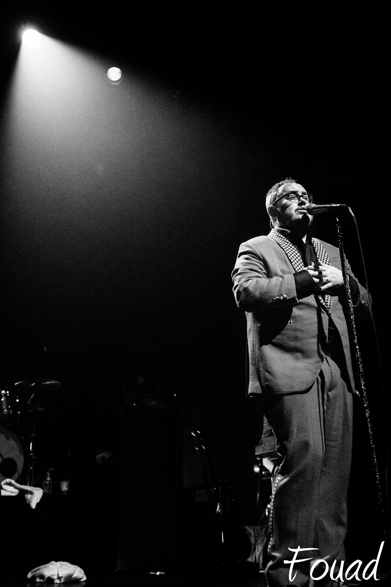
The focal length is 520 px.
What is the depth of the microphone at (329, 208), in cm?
210.5
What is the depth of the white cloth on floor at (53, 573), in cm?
278.7
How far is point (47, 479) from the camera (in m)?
3.889
